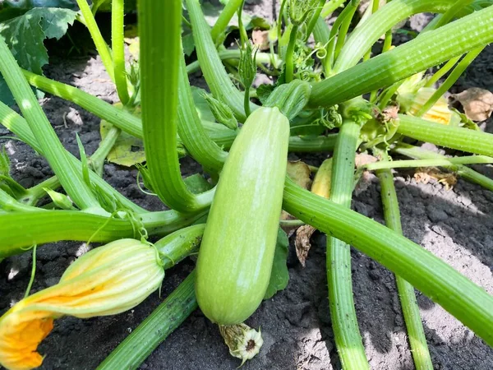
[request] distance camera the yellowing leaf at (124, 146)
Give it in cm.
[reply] About 77.9 cm.
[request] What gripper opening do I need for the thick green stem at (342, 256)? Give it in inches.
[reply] About 0.8 in.
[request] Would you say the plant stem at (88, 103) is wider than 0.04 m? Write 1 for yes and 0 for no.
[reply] 0
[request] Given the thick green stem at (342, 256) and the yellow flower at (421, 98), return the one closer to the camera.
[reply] The thick green stem.
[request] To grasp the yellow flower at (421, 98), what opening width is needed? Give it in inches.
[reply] About 1.5 in.
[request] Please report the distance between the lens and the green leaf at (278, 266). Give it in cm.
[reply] About 68.0 cm.
